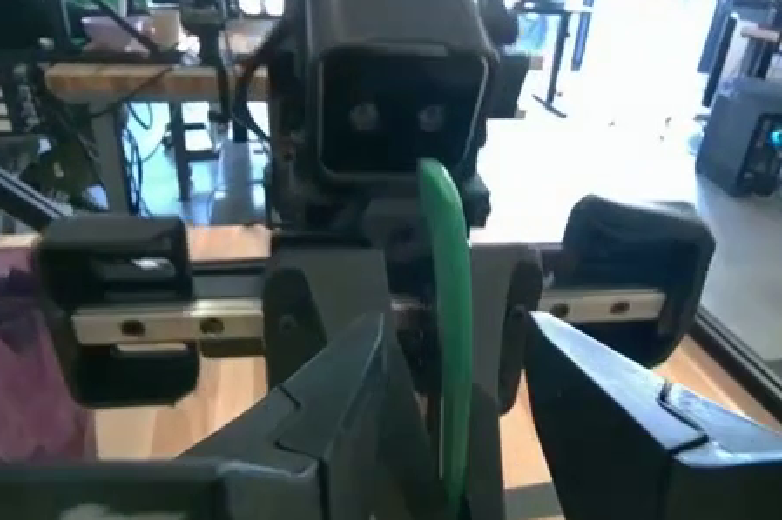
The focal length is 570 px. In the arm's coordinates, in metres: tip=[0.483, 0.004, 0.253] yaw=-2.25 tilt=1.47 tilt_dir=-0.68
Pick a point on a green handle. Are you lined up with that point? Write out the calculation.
Green handle: at (446, 286)
Going straight down, the gripper lands at: (462, 405)
Gap right in the image ≈ -0.005 m
Gap up in the image ≈ -0.008 m (as if seen from straight overhead; perspective puts the point's pixel above the landing spot)
Image right, in the arm's axes = (cos(yaw), sin(yaw)) = (cos(-2.25), sin(-2.25)) = (-0.628, -0.778)
Image up, in the arm's axes = (-sin(yaw), cos(yaw)) = (0.778, -0.628)
Move = gap right × image right + gap up × image up = -0.005 × (-0.628, -0.778) + (-0.008) × (0.778, -0.628) = (-0.003, 0.009) m
New position = tip + move = (0.483, 0.004) + (-0.003, 0.009) = (0.480, 0.013) m
Length of the move = √((-0.003)² + 0.009²) = 0.009 m
Lined up (within 0.02 m)? 0.009 < 0.02, so yes
